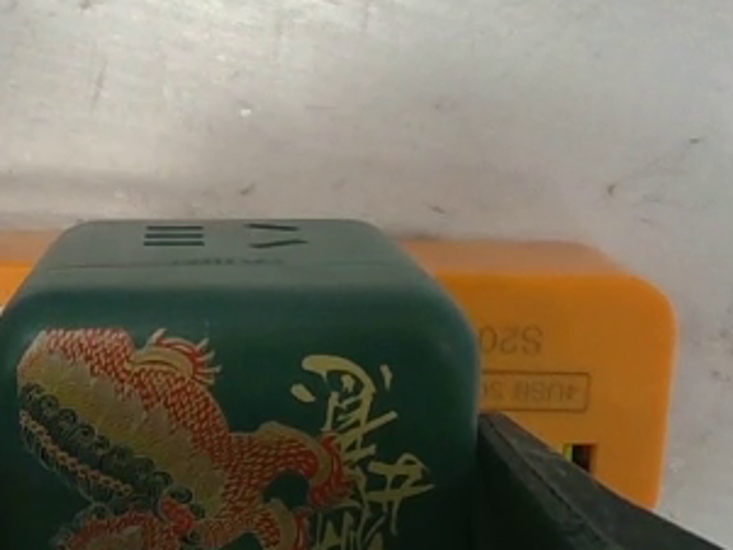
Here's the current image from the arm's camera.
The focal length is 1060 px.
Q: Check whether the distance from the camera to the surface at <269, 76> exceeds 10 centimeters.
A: Yes.
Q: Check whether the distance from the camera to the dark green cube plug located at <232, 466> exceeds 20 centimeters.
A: No.
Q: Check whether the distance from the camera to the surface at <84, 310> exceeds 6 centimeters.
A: Yes.
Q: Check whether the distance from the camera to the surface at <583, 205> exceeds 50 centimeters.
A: No.
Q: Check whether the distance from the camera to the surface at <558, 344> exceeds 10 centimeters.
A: Yes.
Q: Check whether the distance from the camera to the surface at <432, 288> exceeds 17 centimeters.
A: No.
